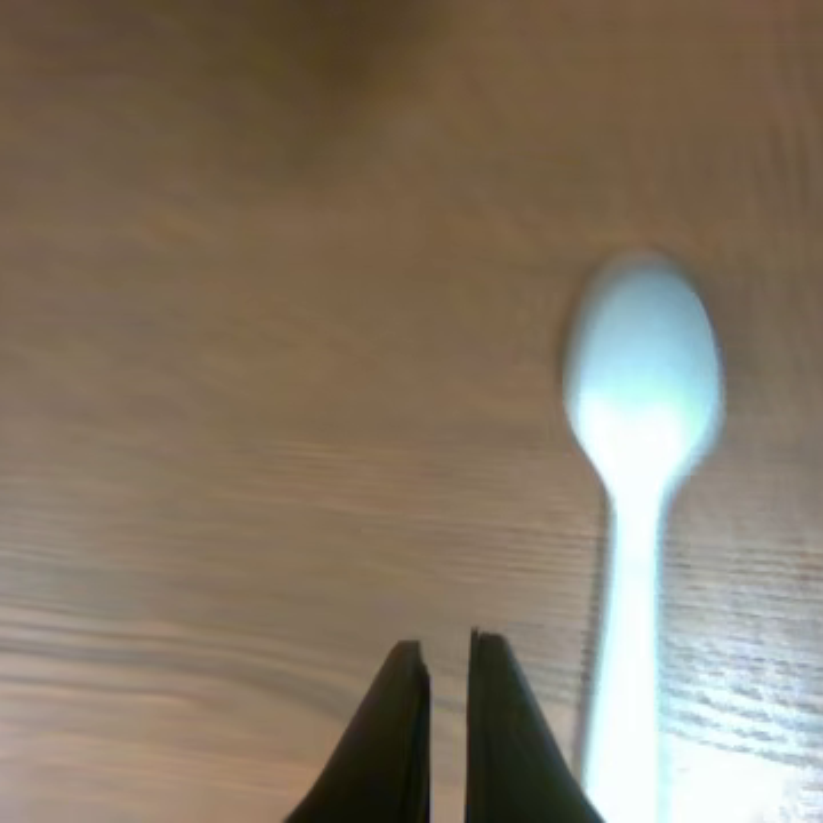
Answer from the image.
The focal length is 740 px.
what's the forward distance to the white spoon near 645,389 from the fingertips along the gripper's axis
8.9 cm

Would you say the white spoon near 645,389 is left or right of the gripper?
right

